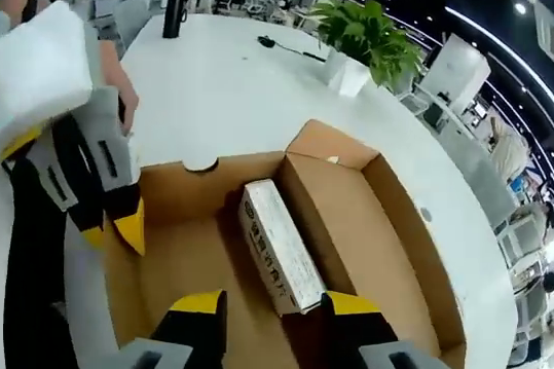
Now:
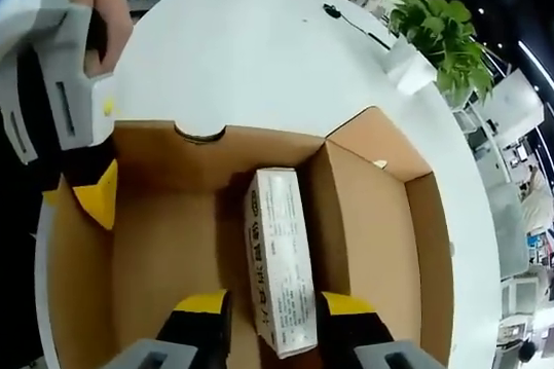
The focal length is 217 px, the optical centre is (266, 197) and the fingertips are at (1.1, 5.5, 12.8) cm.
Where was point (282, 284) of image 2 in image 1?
[286, 256]
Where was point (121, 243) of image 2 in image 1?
[150, 267]
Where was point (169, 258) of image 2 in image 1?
[192, 271]
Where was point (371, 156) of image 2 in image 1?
[324, 156]
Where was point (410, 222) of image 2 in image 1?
[377, 199]
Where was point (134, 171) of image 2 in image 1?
[152, 208]
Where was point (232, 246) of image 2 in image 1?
[240, 251]
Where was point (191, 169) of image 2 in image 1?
[197, 196]
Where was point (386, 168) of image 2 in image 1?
[340, 161]
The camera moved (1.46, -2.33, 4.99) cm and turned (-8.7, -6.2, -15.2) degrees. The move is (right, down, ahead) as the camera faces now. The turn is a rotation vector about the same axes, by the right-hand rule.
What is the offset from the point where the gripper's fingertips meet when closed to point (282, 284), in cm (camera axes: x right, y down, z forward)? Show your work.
Match in image 1: (286, 256)
Lens distortion: small
Without the rotation = (286, 256) rotated by (8.7, 6.2, 15.2) degrees = (297, 229)
Parallax in y = 229 - 284 = -55 px
Pixels from centre = 229 - 197 = 32 px
Depth = (focal length × move down - pixels from centre × move ahead) / parallax = (217 × (-2.33) - 32 × 4.99) / (-55) = (-505.61 - 159.68) / (-55) = -665.29 / (-55) = 12.1 cm
Right of the camera ≈ 0.9 cm
Down from the camera ≈ 5.2 cm
Offset = (right, down, depth) - fingertips = (0.9, 5.2, 12.1) - (1.1, 5.5, 12.8) = (-0.2, -0.3, -0.7) cm
Would closing now pinch that exact spot? yes
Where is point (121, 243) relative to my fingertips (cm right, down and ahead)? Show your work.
Match in image 1: (150, 267)
Lens distortion: too large to triangulate
Depth by eye ≈ 14.6 cm
Right of the camera ≈ -11.8 cm
Down from the camera ≈ 3.8 cm
Offset = (right, down, depth) - fingertips = (-11.8, 3.8, 14.6) - (1.1, 5.5, 12.8) = (-12.9, -1.7, 1.8) cm
Would closing now pinch that exact spot? no
